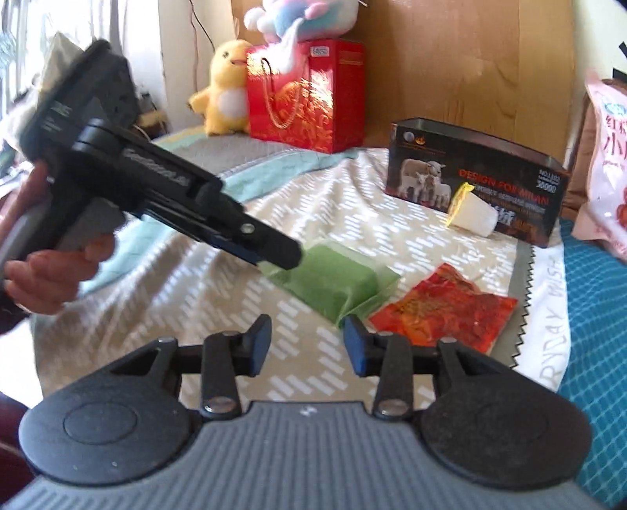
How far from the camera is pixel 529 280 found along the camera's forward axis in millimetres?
194

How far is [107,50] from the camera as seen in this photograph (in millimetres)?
120

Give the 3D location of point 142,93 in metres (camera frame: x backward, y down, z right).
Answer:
(-0.716, -0.494, -0.513)

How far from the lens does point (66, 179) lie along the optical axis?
0.12m

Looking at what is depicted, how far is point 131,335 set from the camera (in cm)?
17.0

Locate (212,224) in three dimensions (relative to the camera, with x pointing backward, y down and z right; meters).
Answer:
(-0.135, -0.013, -0.044)

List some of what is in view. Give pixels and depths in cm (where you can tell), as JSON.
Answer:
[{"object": "yellow plush chick", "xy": [225, 88], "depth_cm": 52.9}, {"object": "teal blanket", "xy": [600, 314]}]

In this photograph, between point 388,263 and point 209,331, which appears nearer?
point 209,331

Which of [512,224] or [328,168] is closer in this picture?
[512,224]

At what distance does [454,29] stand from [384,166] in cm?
26.4

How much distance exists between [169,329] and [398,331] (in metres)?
0.15

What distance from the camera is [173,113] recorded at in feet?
2.45

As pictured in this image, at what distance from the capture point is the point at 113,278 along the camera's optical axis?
0.22 meters

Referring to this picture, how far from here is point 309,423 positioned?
0.164 feet

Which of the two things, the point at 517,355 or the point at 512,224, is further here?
the point at 512,224

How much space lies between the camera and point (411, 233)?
0.25 m

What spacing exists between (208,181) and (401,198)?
0.26 metres

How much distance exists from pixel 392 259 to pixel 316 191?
14.6 centimetres
